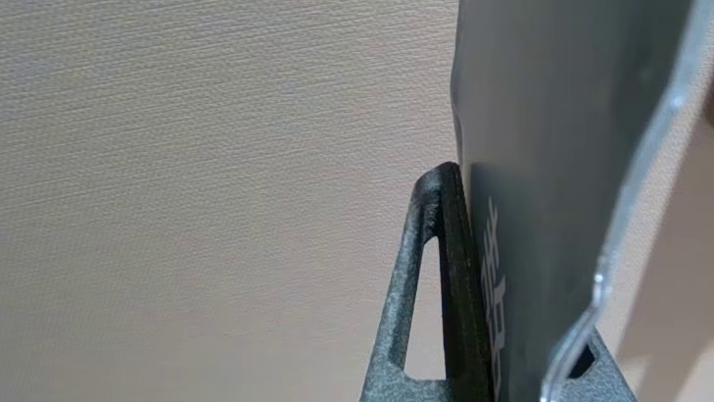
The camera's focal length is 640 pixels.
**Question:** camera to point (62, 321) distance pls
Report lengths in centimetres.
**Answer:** 21.6 cm

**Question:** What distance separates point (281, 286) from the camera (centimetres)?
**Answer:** 22.6 cm

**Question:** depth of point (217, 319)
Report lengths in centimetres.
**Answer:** 23.2 cm

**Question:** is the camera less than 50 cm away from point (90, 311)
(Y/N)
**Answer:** Y

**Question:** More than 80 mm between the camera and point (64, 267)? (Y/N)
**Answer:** Y

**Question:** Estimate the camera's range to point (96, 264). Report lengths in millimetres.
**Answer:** 201 mm

